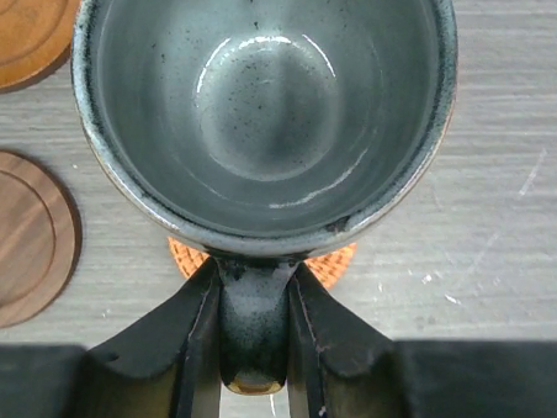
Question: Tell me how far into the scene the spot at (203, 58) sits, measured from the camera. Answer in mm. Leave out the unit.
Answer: 122

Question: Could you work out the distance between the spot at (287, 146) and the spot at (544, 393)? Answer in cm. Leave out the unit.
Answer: 10

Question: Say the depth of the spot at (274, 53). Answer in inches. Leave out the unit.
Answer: 5

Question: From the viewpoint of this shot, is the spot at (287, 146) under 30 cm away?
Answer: Yes

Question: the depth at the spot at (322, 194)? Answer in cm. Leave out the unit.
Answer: 12

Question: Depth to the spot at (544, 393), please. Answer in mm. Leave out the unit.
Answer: 33

